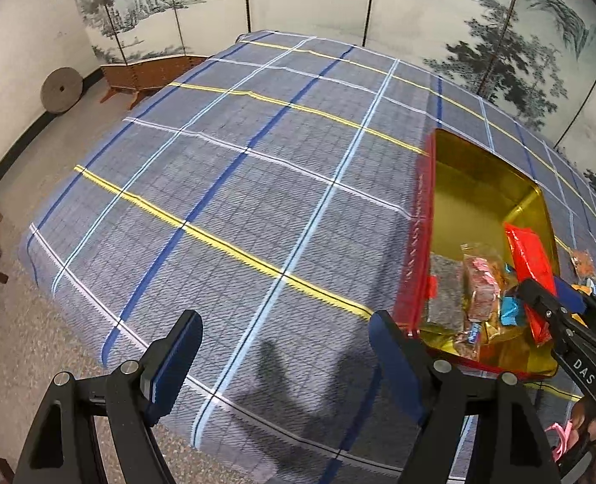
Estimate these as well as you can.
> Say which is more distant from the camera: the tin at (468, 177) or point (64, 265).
The tin at (468, 177), I'd say.
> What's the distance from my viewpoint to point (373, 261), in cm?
Maybe 21.5 cm.
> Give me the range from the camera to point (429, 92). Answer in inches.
About 15.0 in.
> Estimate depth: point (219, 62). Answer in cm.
It's about 39.5 cm away.
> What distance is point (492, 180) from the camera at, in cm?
The camera is 25.9 cm from point (492, 180).
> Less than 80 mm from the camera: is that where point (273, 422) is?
no
